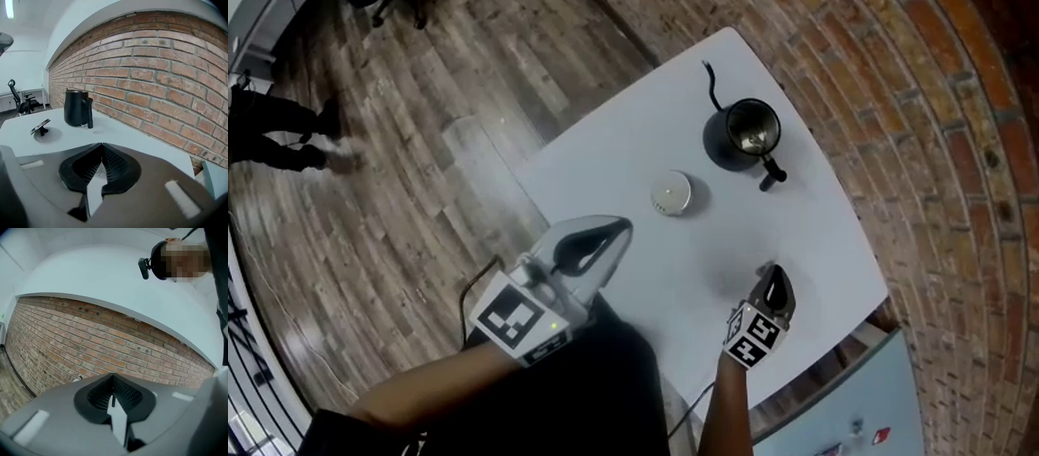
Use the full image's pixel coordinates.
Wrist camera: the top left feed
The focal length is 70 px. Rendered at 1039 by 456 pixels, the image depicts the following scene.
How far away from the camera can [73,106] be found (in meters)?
0.24

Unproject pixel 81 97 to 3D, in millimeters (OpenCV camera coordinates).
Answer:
(-124, -65, 239)

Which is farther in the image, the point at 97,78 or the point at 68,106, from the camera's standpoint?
the point at 97,78

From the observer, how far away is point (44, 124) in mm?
151

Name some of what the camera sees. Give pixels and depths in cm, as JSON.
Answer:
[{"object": "tea bag", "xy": [100, 171], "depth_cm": 14.5}]

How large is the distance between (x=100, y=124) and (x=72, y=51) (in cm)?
87.2

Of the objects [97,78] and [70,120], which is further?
[97,78]

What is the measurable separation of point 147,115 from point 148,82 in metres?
0.15

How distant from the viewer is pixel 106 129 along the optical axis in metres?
0.30

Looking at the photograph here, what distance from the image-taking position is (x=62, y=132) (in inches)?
8.47

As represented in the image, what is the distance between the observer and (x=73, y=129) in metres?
0.25

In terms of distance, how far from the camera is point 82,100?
0.24m

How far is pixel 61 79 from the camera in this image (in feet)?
2.58

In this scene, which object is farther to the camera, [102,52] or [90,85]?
[90,85]

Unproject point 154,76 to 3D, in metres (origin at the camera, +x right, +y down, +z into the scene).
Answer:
(0.178, -0.158, 0.254)

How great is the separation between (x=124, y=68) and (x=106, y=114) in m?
0.29

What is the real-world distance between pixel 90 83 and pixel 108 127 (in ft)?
1.16

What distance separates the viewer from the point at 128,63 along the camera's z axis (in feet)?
0.97
